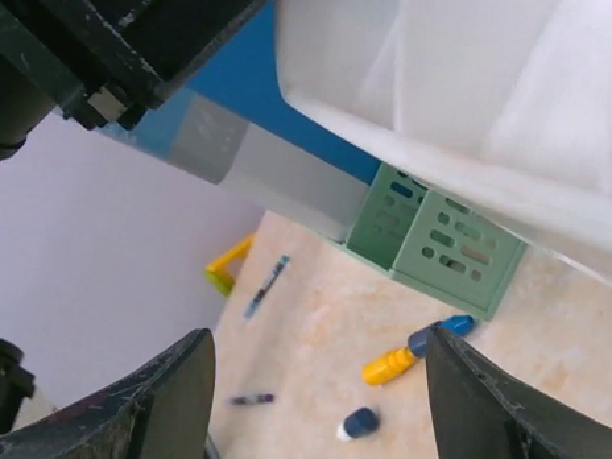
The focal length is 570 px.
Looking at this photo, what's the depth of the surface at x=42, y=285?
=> Around 898mm
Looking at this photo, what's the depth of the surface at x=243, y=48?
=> Around 383mm
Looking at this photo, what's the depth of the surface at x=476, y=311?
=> Around 392mm
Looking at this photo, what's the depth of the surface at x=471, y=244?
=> Around 384mm
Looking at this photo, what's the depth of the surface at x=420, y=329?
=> Around 463mm
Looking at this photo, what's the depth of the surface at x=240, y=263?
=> Around 970mm
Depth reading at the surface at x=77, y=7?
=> Around 166mm
